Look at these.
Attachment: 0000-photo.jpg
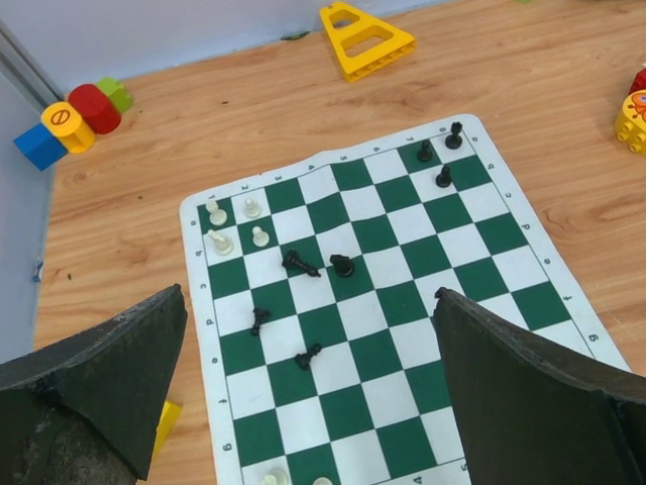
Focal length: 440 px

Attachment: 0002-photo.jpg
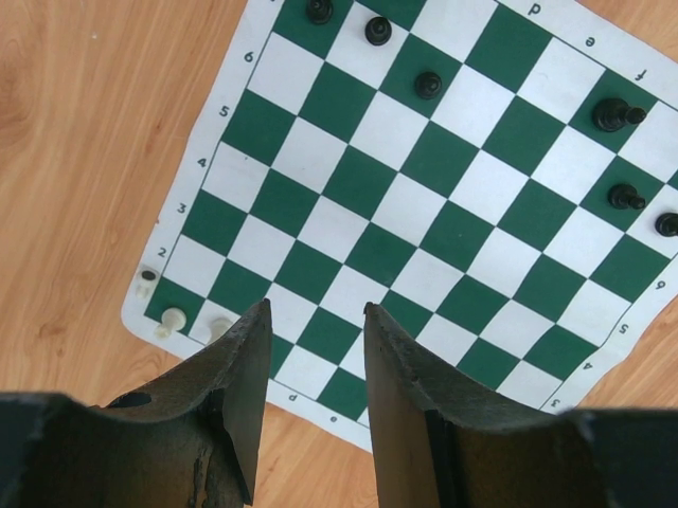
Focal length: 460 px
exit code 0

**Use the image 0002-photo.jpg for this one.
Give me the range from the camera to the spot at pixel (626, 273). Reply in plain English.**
Maybe 31.2cm.

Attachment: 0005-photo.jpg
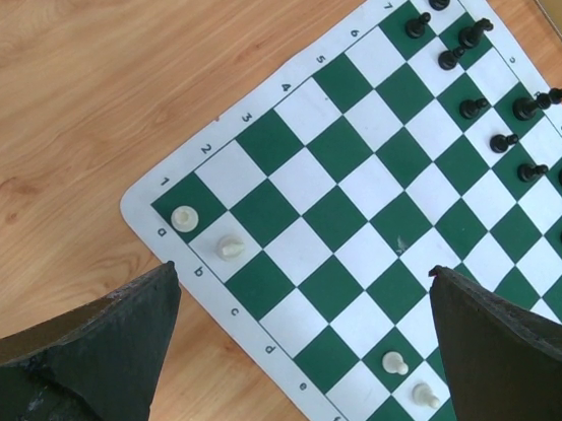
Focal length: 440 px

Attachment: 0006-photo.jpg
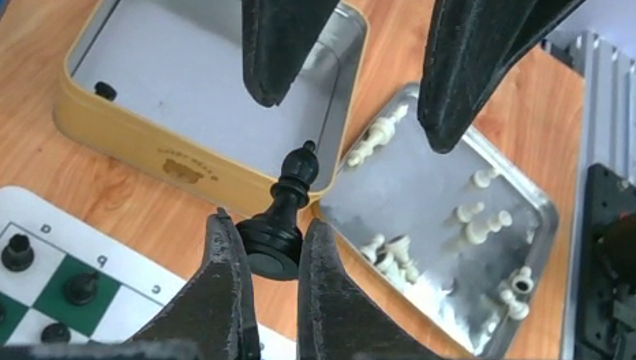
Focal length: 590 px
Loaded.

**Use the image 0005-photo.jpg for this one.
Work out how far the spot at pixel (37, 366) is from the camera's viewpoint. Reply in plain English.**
About 7.2cm.

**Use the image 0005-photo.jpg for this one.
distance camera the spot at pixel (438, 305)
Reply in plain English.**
That's 13.7cm.

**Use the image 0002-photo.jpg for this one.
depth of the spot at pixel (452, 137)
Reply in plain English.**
About 29.0cm from the camera.

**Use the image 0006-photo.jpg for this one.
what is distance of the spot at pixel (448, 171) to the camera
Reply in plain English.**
The depth is 51.6cm.

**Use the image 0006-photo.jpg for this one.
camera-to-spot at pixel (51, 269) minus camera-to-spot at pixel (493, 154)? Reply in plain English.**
-20.7cm, approximately.

